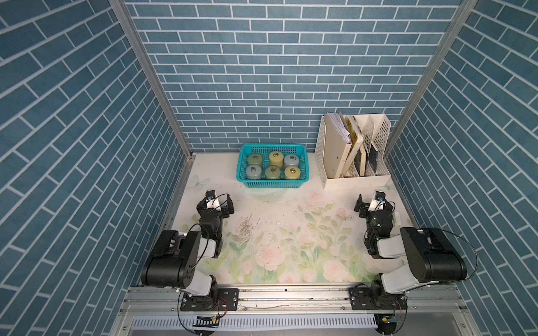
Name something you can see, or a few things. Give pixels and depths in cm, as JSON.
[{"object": "yellow book in organizer", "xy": [354, 138], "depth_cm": 94.3}, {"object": "papers in organizer", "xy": [336, 120], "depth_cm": 96.3}]
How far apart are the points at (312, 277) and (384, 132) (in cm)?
78.2
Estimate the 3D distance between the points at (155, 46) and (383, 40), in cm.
90.5
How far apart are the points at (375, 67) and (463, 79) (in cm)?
31.3
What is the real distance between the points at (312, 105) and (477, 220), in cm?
78.4
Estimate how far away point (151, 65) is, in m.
0.87
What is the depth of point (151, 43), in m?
0.81
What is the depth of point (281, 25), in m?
0.77
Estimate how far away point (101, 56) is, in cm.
65.8
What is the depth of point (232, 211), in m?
0.87
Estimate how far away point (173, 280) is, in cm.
43.8
